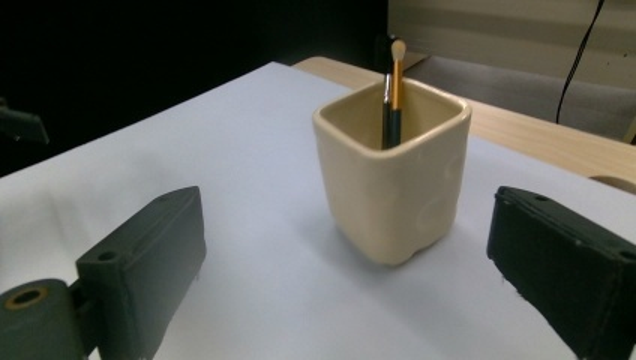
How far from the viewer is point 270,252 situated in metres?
0.279

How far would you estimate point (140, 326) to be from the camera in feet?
0.200

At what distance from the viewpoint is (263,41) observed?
925 millimetres

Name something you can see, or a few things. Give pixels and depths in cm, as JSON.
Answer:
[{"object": "cup", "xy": [390, 176], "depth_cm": 18.4}, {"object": "slim brush", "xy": [393, 93], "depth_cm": 24.0}]

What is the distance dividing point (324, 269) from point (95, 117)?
0.705 meters

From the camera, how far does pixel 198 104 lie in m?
0.541

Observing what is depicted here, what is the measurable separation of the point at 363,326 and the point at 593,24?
1.293 m

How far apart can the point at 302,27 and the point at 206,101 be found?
0.583m

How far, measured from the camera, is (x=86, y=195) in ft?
1.287

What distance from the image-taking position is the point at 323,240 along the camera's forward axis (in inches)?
10.96

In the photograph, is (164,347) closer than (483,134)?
Yes

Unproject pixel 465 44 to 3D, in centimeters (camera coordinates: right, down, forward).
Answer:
(62.6, -56.8, 136.6)

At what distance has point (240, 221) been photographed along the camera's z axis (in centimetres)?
31.4

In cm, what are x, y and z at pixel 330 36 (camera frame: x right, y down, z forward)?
(4.5, -48.0, 109.9)

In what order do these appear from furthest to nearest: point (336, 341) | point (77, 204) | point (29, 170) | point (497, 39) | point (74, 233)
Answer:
point (497, 39)
point (29, 170)
point (77, 204)
point (74, 233)
point (336, 341)

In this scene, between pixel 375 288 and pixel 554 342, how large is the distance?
10.9 centimetres

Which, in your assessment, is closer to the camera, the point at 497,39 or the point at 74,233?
the point at 74,233

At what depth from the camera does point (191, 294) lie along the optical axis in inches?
10.20
